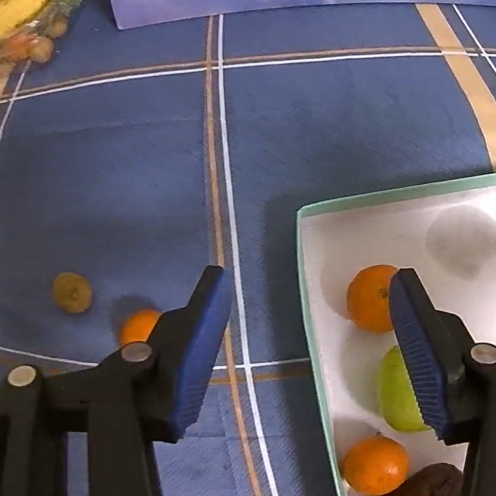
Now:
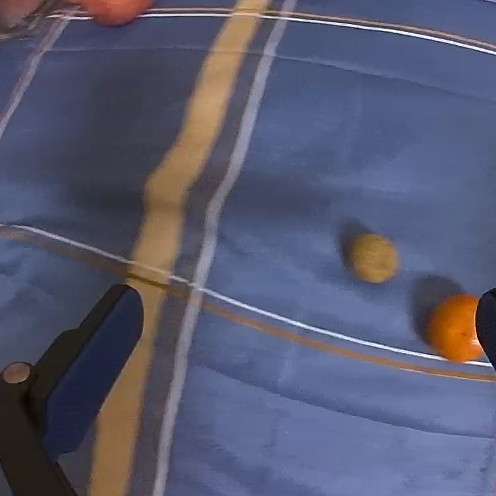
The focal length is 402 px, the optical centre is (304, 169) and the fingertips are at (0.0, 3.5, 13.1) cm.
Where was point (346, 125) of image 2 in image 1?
[56, 183]
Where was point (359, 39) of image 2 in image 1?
[64, 100]
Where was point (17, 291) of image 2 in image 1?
out of view
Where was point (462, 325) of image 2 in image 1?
[136, 334]
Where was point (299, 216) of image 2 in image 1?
[27, 271]
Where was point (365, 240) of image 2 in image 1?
[61, 280]
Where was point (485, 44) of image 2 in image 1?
[174, 65]
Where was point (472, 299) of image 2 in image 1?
[156, 311]
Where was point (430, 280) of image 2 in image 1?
[125, 300]
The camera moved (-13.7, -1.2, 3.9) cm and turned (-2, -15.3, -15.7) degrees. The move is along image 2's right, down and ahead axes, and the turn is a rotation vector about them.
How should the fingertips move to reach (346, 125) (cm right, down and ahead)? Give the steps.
Same point in image 1: (56, 183)
Lens distortion: too large to triangulate
Depth ≈ 26.0 cm
Right of the camera = (x − centre x) × depth / focal length = (346 − 304) × 26.0 / 402 = 2.7 cm
Down from the camera = (y − centre y) × depth / focal length = (125 − 169) × 26.0 / 402 = -2.8 cm
From the fingertips = (right, down, depth) − fingertips = (2.7, -2.8, 26.0) − (0.0, 3.5, 13.1) = (2.7, -6.3, 12.9) cm
If I closed now, would that point be between the fingertips? no
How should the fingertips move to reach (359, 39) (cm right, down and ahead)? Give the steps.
Same point in image 1: (64, 100)
Lens distortion: too large to triangulate
Depth ≈ 29.4 cm
Right of the camera ≈ 4.2 cm
Down from the camera ≈ -9.9 cm
From the fingertips = (right, down, depth) − fingertips = (4.2, -9.9, 29.4) − (0.0, 3.5, 13.1) = (4.2, -13.4, 16.3) cm
If I closed now, would that point be between the fingertips? no
